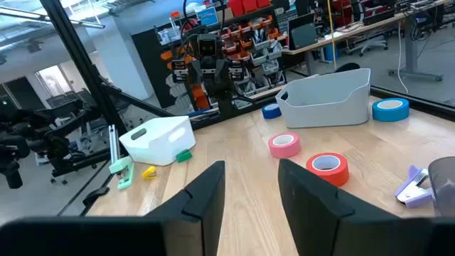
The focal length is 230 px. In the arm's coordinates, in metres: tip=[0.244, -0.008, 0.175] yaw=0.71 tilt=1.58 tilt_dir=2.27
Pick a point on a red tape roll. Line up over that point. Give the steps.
Red tape roll: at (328, 164)
Spot straight below the gripper: below the image
Error right in the image: about 0.098 m
Error up in the image: about 0.219 m
Image right, in the arm's axes = (cos(yaw), sin(yaw)) = (cos(0.71), sin(0.71)) = (0.758, 0.652)
Image up, in the arm's axes = (-sin(yaw), cos(yaw)) = (-0.652, 0.758)
Move = error right * image right + error up * image up = 0.098 * (0.758, 0.652) + 0.219 * (-0.652, 0.758) = (-0.069, 0.230) m
Goal = tip + move = (0.244, -0.008) + (-0.069, 0.230) = (0.175, 0.222) m
Length of the move = sqrt((-0.069)^2 + 0.230^2) = 0.240 m
Lined up to begin with (within 0.02 m)? 0.240 >= 0.02, so no
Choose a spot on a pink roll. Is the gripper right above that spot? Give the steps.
Pink roll: at (285, 148)
Spot straight below the gripper: below the image
Error right in the image: about 0.052 m
Error up in the image: about 0.307 m
Image right, in the arm's axes = (cos(yaw), sin(yaw)) = (cos(0.71), sin(0.71)) = (0.758, 0.652)
Image up, in the arm's axes = (-sin(yaw), cos(yaw)) = (-0.652, 0.758)
Move = error right * image right + error up * image up = 0.052 * (0.758, 0.652) + 0.307 * (-0.652, 0.758) = (-0.161, 0.267) m
Goal = tip + move = (0.244, -0.008) + (-0.161, 0.267) = (0.083, 0.259) m
Length of the move = sqrt((-0.161)^2 + 0.267^2) = 0.312 m
Lined up (within 0.02 m)? 0.312 >= 0.02, so no
